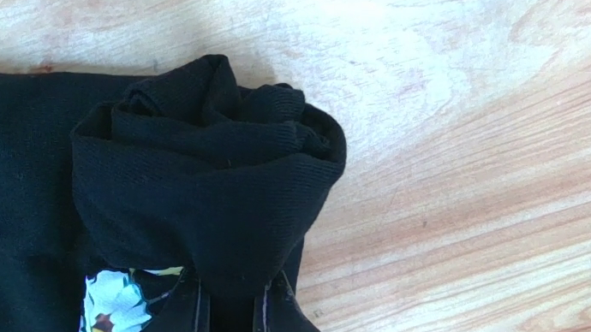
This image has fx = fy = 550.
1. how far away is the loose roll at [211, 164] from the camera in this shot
Approx. 13.1 cm
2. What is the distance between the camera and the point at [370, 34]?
Approx. 16.5 cm
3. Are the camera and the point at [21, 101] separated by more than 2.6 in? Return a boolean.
True
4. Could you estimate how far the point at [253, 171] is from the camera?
Approx. 12.3 cm
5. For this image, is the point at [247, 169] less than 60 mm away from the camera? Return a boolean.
False
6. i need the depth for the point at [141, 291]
Approx. 14.5 cm
